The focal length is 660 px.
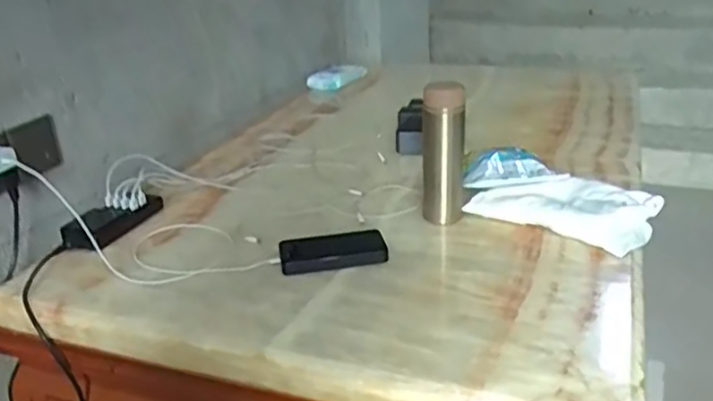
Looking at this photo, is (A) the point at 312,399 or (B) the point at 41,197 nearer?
(A) the point at 312,399

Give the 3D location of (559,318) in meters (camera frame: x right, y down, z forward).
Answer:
(0.261, 0.152, 0.849)

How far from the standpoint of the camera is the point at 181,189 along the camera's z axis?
1.338 meters

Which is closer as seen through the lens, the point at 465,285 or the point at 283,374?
the point at 283,374

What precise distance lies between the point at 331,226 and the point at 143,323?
1.185 ft

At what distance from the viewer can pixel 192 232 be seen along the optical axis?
1136 millimetres

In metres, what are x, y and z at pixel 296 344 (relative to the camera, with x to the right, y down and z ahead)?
(-0.073, 0.175, 0.803)

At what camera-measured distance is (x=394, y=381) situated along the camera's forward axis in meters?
0.752

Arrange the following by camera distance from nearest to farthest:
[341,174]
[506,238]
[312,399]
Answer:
[312,399]
[506,238]
[341,174]

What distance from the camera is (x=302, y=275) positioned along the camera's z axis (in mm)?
974

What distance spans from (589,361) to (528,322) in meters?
0.099

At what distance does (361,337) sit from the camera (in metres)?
0.817

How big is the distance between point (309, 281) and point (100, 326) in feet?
0.970

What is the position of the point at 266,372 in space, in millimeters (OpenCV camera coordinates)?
(-109, 210, 802)

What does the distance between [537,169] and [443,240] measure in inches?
10.50

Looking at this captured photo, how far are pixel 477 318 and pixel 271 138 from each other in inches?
34.85

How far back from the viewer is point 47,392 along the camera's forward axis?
103.0 centimetres

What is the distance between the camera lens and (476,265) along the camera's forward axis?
997 mm

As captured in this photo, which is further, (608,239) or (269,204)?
(269,204)

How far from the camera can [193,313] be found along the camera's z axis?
0.909 metres

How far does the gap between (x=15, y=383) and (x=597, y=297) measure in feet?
2.961

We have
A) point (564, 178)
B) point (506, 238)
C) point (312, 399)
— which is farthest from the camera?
point (564, 178)

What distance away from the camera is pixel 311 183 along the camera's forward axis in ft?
4.568
